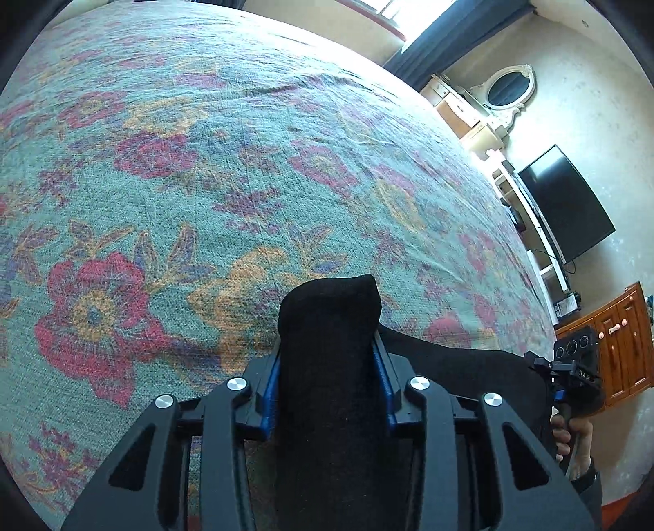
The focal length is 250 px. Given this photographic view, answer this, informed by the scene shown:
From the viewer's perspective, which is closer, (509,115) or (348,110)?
(348,110)

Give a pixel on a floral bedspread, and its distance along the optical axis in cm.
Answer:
(245, 163), 16.8 cm

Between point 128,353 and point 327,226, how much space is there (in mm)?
152

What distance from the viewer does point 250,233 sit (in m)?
0.143

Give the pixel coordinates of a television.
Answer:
(568, 204)

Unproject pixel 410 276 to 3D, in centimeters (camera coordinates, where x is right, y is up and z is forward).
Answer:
(7.3, -0.4, 21.0)

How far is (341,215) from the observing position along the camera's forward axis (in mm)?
197

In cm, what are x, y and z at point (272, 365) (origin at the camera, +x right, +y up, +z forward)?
(-2.2, -3.7, 9.3)

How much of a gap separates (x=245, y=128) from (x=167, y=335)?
181 millimetres

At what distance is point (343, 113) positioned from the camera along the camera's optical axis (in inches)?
12.72

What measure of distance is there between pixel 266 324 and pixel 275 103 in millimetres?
255

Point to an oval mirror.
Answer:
(507, 88)

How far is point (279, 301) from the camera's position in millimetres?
131

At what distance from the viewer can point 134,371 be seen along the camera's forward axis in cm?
7.7

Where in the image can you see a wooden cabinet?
(613, 339)

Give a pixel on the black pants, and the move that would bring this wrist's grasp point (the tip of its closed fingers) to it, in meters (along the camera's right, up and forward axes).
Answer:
(329, 326), offset (0.001, 0.010, -0.020)

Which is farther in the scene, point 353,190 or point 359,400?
point 353,190

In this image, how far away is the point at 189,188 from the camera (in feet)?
0.437

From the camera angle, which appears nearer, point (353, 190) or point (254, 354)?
point (254, 354)

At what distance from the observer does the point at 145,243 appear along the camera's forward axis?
0.104 metres

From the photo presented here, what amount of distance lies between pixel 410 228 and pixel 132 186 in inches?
9.79

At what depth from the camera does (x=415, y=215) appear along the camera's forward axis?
272mm
